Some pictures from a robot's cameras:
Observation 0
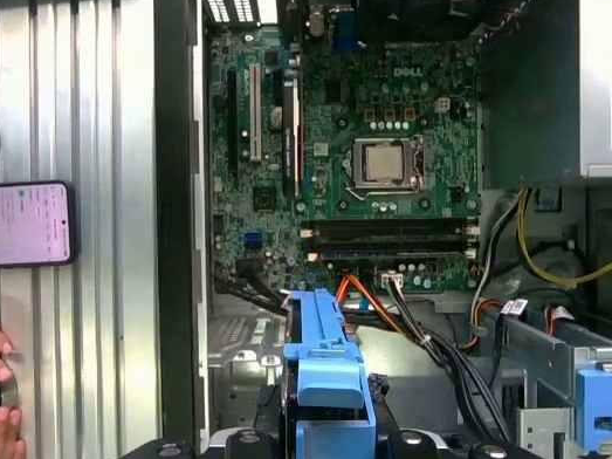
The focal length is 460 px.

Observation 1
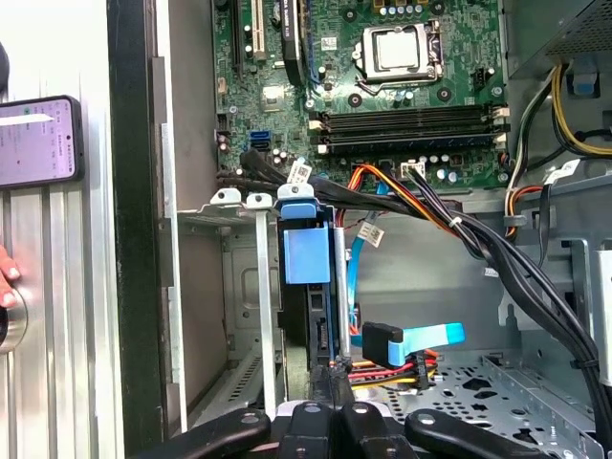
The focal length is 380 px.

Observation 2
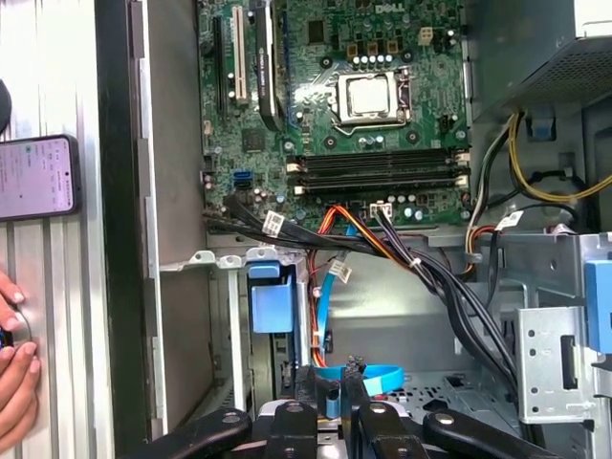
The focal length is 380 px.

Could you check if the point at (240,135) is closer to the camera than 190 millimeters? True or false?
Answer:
false
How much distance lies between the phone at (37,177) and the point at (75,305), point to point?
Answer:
133 millimeters
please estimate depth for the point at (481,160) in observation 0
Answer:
433 millimeters
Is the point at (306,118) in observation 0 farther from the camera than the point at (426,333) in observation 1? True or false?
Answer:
true
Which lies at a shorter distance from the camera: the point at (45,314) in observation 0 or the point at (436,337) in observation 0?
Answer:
the point at (436,337) in observation 0
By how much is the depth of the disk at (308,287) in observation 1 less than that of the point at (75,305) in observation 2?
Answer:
197 millimeters
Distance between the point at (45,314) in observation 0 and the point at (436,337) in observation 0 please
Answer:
362 millimeters
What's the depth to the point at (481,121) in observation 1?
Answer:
308 millimeters
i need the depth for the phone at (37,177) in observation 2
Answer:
371 millimeters
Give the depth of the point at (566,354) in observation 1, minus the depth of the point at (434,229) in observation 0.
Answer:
-167 millimeters
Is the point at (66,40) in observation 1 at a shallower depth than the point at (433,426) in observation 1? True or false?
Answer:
false
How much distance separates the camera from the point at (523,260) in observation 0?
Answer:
406 millimeters
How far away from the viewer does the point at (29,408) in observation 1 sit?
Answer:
353 millimeters
